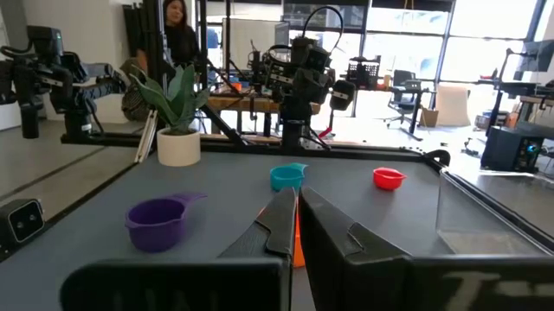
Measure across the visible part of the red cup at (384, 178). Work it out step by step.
Actual span ≈ 5.6 cm
Opposite edges: (373, 176), (402, 181)
Span in pixels = √((402 − 373)² + (181 − 176)²) = 29 px
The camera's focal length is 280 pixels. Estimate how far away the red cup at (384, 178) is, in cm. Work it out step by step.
Depth = focal length × actual span ÷ span in pixels = 280 × 5.6 ÷ 29 = 54.1 cm
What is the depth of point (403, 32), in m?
4.283
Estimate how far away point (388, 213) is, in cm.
47.9
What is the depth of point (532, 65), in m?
3.381
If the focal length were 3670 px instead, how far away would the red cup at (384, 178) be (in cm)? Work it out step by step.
Depth = focal length × actual span ÷ span in pixels = 3670 × 5.6 ÷ 29 = 708.7 cm
